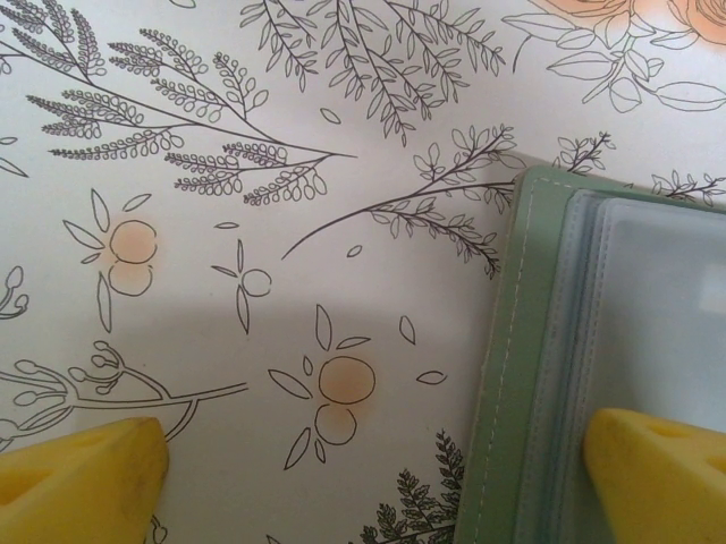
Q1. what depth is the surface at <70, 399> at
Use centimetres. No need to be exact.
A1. 10 centimetres or so.

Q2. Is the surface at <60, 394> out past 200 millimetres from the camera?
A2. no

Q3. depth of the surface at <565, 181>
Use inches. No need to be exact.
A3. 4 inches or so.

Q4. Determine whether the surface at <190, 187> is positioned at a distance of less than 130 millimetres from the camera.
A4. yes

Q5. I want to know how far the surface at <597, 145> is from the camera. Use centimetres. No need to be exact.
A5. Maybe 11 centimetres.

